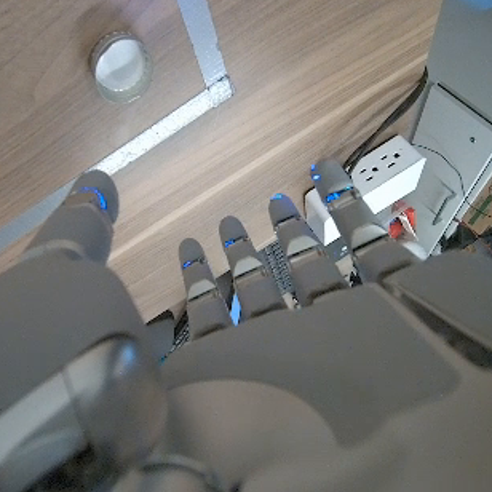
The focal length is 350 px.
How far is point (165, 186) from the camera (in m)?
0.331
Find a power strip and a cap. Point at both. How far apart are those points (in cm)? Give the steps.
Power strip: at (387, 170), depth: about 42.6 cm
Cap: at (117, 66), depth: about 22.7 cm
Offset across the image: about 28.0 cm
Depth offset = 42.6 - 22.7 = 19.9 cm
Straight-line distance = sqrt(offset across the image^2 + depth offset^2) = sqrt(28.0^2 + 19.9^2) = 34.4 cm
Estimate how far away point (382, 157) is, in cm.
43.4
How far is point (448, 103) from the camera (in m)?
1.332
